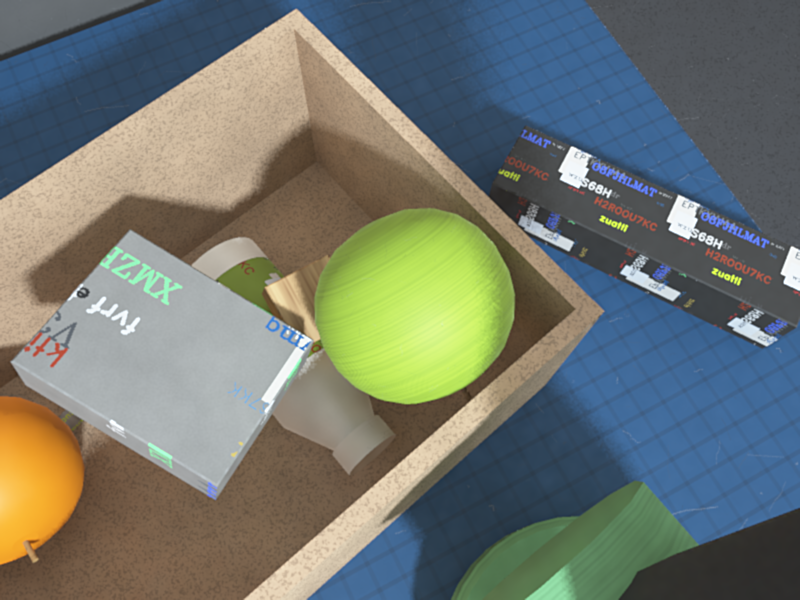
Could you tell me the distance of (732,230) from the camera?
0.398 meters

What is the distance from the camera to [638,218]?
15.73 inches

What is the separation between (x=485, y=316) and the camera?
269 millimetres

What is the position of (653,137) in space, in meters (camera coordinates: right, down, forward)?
(0.161, -0.103, 0.464)

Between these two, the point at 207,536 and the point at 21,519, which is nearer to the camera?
the point at 21,519

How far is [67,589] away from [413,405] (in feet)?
0.641

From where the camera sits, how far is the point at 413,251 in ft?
0.869

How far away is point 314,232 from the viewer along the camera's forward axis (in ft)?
1.424

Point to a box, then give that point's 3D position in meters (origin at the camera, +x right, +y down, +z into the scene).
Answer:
[651, 238], at (0.136, -0.033, 0.395)

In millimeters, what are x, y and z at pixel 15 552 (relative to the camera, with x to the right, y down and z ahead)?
(-169, 111, 323)

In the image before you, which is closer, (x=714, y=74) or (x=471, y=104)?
(x=471, y=104)

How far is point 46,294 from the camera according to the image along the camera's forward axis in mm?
364

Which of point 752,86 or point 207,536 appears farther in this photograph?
point 752,86

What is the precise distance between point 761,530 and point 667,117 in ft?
1.148

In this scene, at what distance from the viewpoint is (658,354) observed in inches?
16.26

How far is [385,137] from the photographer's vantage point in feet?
1.109

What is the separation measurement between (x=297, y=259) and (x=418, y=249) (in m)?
0.175

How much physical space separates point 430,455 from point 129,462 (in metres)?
0.192
